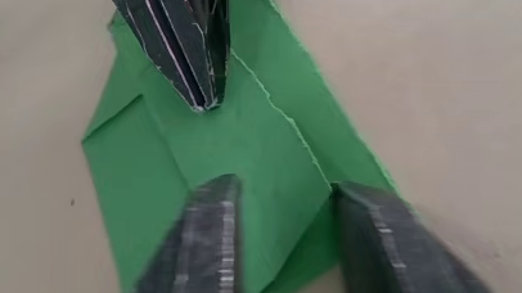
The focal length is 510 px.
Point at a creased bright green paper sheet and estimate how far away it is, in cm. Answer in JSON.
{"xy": [279, 133], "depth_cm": 11.8}
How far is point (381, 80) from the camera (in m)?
0.11
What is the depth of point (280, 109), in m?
0.12
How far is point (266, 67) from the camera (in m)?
0.13
